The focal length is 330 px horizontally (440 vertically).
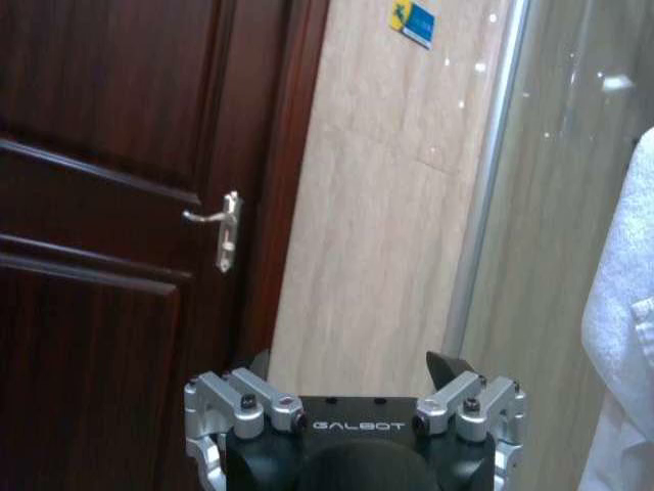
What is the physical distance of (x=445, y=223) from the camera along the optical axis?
993mm

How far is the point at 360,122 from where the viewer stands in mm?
864

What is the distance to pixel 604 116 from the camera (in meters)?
1.110

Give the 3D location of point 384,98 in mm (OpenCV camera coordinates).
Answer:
(141, -293, 885)

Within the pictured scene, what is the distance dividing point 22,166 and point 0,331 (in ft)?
0.916

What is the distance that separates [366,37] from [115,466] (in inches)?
41.27

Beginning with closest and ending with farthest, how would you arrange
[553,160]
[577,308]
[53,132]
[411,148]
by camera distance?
[53,132], [411,148], [553,160], [577,308]

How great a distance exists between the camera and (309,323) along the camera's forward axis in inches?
34.15

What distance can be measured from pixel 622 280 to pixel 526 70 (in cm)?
73.7

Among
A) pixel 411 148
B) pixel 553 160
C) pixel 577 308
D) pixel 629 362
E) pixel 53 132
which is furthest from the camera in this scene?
pixel 577 308

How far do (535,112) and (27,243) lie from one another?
1358mm

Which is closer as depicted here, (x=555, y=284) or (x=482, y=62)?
(x=482, y=62)

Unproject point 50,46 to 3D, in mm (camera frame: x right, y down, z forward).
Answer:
(-593, -314, 703)

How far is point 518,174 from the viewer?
3.353 ft

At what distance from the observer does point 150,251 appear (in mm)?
813

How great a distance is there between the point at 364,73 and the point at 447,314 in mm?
585

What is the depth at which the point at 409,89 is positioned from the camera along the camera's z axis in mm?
910

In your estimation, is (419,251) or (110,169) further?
(419,251)

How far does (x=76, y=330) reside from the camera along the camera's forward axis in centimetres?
77.8

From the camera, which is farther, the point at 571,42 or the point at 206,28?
the point at 571,42

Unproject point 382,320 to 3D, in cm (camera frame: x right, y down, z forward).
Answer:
(14.5, 15.9, 94.6)

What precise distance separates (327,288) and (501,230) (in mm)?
565

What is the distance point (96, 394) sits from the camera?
811 millimetres
